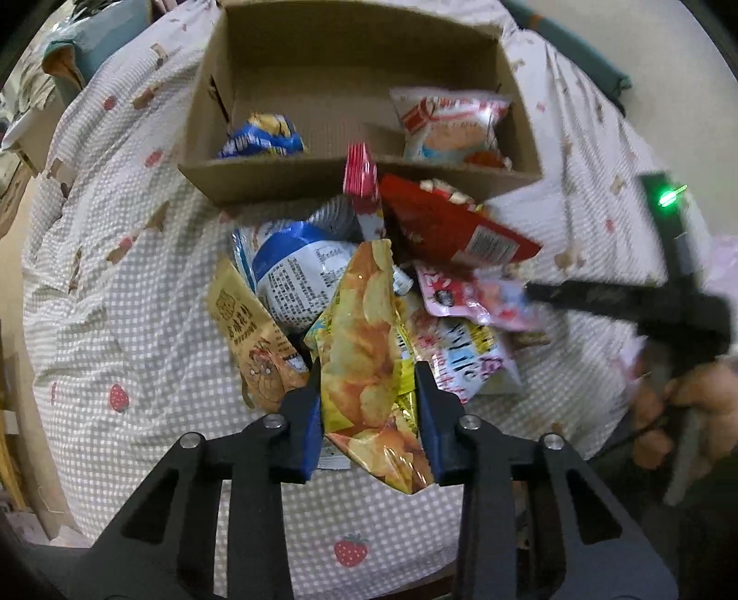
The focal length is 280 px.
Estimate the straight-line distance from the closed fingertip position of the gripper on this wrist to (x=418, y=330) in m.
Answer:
0.06

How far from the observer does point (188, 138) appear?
0.14m

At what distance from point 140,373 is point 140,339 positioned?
1.01 inches

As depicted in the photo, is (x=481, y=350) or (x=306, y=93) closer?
(x=481, y=350)

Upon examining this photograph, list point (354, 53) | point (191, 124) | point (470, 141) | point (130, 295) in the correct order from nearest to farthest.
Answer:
point (191, 124)
point (130, 295)
point (470, 141)
point (354, 53)

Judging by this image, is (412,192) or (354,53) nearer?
(412,192)

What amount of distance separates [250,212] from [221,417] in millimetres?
161

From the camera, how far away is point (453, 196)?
0.572 feet

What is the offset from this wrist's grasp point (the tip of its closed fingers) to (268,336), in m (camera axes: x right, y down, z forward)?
(-0.057, -0.012, 0.020)

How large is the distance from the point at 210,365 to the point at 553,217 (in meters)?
0.37

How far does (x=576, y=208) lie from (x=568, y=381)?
0.22 metres

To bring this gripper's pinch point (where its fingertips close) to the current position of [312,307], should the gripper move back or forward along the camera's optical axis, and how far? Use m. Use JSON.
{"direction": "forward", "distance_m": 0.026}

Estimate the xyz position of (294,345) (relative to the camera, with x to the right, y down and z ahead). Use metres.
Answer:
(-0.045, 0.029, 0.161)

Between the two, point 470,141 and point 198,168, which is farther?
point 470,141

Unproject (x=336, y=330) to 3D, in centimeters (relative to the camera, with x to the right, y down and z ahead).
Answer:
(-1.2, 1.1, 9.3)

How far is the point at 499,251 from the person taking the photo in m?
0.17

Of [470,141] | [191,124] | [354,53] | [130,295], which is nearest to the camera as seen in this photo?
[191,124]

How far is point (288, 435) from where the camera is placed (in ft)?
0.24

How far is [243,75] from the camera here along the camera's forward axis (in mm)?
220

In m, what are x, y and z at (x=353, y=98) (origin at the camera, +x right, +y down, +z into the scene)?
(-0.019, -0.214, 0.253)

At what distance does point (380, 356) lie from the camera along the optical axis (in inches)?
3.59

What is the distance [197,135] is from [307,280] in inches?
5.34

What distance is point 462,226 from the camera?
0.16 metres

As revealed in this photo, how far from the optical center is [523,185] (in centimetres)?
21.8

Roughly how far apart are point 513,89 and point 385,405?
294mm

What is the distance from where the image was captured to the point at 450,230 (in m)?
0.17

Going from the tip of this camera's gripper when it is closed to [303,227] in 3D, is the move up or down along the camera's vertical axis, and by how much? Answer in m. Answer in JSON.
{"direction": "up", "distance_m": 0.074}
